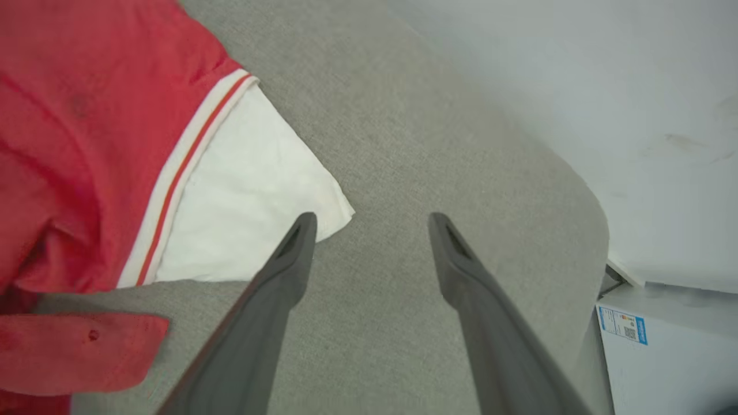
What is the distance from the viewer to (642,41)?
0.970ft

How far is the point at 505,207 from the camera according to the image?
0.28m

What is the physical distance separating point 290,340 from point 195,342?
6.3 cm

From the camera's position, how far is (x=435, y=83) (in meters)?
0.27

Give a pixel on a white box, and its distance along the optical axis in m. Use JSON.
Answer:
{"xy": [663, 357], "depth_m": 0.645}

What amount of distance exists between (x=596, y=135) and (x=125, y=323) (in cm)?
60.5

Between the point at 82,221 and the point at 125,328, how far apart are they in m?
0.07

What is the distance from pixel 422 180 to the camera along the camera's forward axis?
251mm

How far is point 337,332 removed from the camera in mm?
215

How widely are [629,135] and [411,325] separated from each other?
1.445ft

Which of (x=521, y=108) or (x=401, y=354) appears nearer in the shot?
(x=401, y=354)

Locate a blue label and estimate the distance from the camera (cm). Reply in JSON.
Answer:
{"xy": [622, 325], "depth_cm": 73.5}

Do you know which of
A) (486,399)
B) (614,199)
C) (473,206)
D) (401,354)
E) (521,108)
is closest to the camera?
(486,399)

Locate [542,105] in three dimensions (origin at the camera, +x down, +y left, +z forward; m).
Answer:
(-0.157, -0.279, 0.439)

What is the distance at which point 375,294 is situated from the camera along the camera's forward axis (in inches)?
8.92

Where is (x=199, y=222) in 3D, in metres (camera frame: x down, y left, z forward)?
(0.012, 0.111, 0.182)

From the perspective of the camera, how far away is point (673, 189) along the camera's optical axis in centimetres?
43.6

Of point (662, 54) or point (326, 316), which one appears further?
point (662, 54)

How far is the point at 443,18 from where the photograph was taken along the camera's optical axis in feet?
1.31
